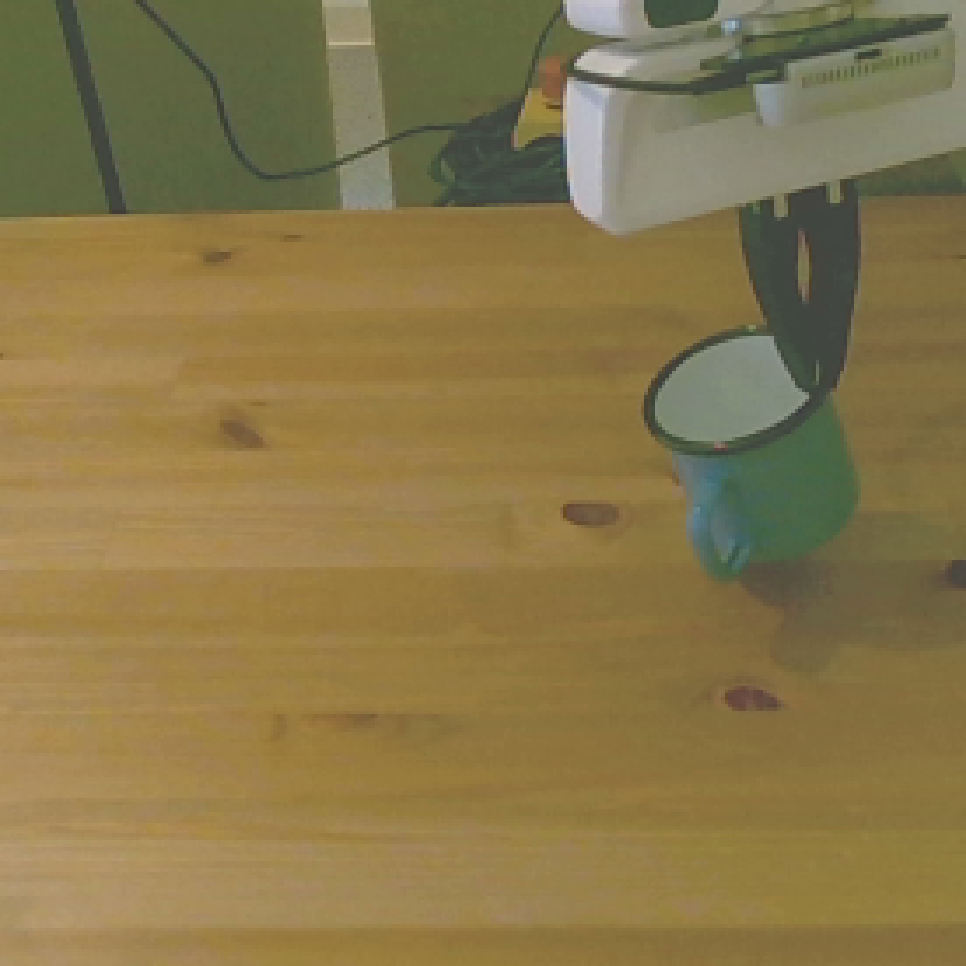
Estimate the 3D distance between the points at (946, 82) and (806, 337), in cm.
12.8
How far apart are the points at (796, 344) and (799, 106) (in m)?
0.109
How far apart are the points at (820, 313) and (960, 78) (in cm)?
12.0
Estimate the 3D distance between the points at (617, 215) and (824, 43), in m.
0.115
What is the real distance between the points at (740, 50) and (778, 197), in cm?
7.0
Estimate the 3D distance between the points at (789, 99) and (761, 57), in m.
0.023
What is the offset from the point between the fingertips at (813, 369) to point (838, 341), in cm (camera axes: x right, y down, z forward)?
0.9, -1.3, -1.2
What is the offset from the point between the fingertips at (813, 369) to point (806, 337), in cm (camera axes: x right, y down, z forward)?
-0.7, -1.5, -1.8
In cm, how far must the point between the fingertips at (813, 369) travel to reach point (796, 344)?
2.5
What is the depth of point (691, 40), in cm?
55.0
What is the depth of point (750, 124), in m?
0.579
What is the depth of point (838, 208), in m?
0.610
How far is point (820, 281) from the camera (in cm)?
61.7
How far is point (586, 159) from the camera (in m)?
0.567
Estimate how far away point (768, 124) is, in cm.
58.1
